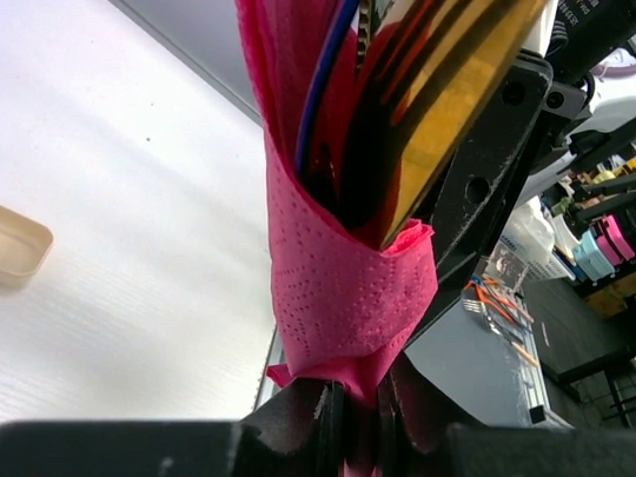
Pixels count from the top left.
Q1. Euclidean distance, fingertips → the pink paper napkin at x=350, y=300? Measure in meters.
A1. 0.064 metres.

